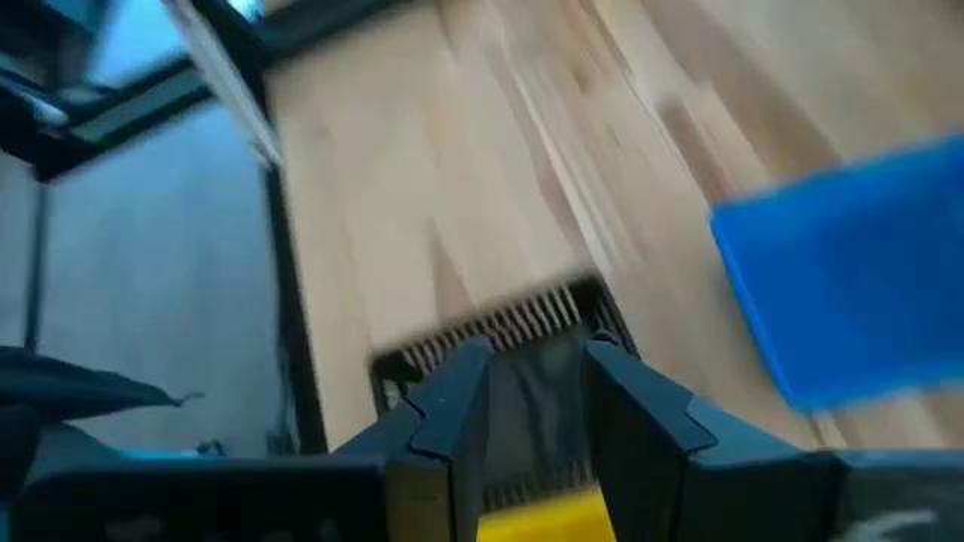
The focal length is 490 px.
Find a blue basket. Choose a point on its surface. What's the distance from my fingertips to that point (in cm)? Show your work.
Where the fingertips would meet: at (538, 356), depth ≈ 10.9 cm
Blue basket: at (841, 247), depth ≈ 30.1 cm
Ahead = object depth - fingertip depth = 30.1 - 10.9 = 19.2 cm
Right of the fingertips ≈ 20.7 cm
Down from the fingertips ≈ -3.4 cm
Total distance = √(ahead² + right² + down²) = √(19.2² + 20.7² + (-3.4)²) = 28.4 cm
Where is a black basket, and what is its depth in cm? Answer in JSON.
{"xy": [536, 325], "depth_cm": 33.4}
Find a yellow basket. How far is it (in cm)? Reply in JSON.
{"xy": [567, 518], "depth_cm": 24.9}
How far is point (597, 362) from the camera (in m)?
0.09
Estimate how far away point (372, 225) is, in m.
0.41
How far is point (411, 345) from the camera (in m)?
0.35
